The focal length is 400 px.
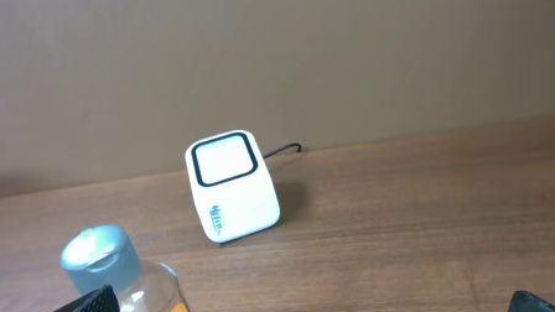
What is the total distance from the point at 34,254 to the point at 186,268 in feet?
0.823

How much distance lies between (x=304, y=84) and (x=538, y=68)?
0.332 meters

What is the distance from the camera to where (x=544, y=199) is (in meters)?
0.393

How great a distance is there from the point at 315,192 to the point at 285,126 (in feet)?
0.496

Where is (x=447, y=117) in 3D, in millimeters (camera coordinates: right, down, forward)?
(257, -59, 585)

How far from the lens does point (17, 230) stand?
63.5cm

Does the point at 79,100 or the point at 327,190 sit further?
the point at 79,100

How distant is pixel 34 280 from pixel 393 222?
1.392ft

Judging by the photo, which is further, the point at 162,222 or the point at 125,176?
the point at 125,176

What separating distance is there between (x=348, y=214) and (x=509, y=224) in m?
0.168

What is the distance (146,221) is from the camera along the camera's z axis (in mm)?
566

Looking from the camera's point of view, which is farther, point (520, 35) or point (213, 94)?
point (213, 94)

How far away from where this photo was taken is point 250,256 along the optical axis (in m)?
0.433

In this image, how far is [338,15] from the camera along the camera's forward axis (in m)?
0.548

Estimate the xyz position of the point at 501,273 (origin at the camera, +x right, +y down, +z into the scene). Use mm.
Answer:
(190, 100, 323)

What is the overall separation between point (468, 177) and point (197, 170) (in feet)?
1.068

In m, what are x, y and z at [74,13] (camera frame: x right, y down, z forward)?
(-0.293, -0.208, 0.612)

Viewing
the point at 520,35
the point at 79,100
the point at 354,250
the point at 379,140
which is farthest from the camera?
the point at 79,100

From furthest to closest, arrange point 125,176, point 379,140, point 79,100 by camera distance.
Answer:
point 125,176, point 79,100, point 379,140

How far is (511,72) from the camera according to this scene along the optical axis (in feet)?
1.775

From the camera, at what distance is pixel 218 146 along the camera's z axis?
51.1 centimetres

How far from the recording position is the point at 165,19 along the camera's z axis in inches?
23.32

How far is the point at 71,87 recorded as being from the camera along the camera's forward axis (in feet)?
2.194
